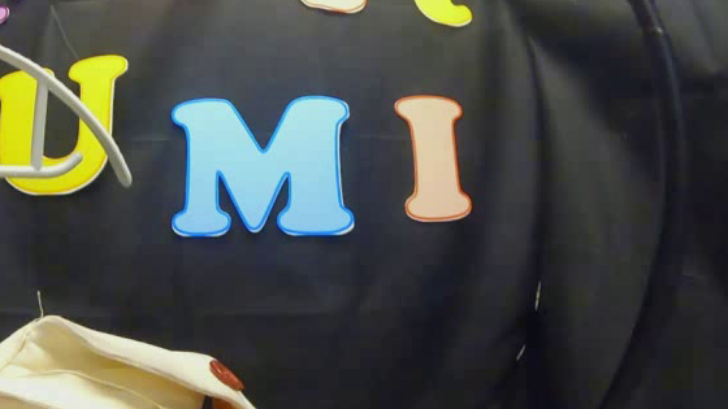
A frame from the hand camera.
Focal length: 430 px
[INFO] Euclidean pixel (252, 8)–pixel (503, 227) (centimetres): 76
[INFO] nearer of pixel (168, 98) and pixel (419, 33): pixel (168, 98)
[INFO] viewer distance to pixel (332, 371) (centimetres): 79
[INFO] pixel (384, 317) behind pixel (155, 231) (depth) (centimetres): 18
[INFO] pixel (252, 8) depth estimate (centimetres): 75
[INFO] sensor-to-pixel (503, 227) distance (centimetres): 94
